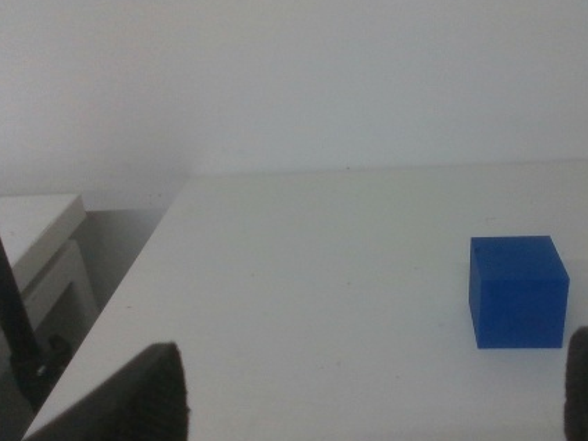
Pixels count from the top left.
[INFO] estimated depth of the blue cube @ 517,291: 14.4 in
[INFO] L/R of the blue cube @ 517,291 w.r.t. gripper: Right
